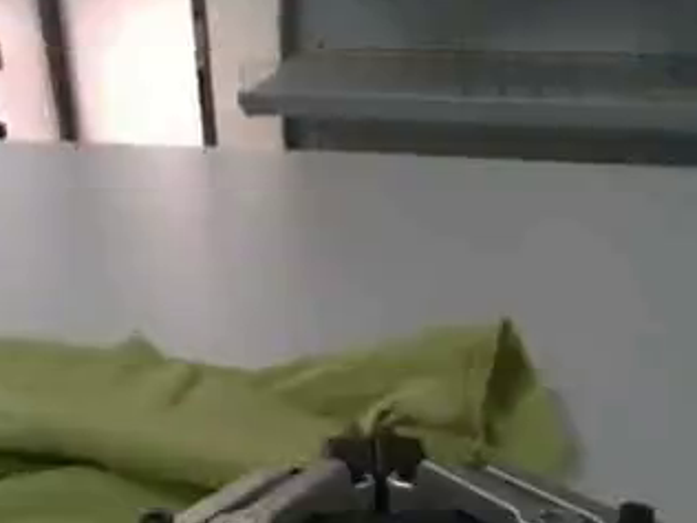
The depth of the surface at (499, 5) is 141.9 centimetres.
In camera coordinates, the surface at (164, 62) has a depth of 184.5 centimetres.
From the lens, the surface at (181, 133) is about 191.5 centimetres away.
Of the two, the surface at (40, 360) and the surface at (212, 301), the farther is the surface at (212, 301).
The estimated distance from the surface at (499, 5) to the surface at (29, 464) is 134.5 centimetres.
From where the picture was taken, the surface at (519, 385) is about 30.1 centimetres away.
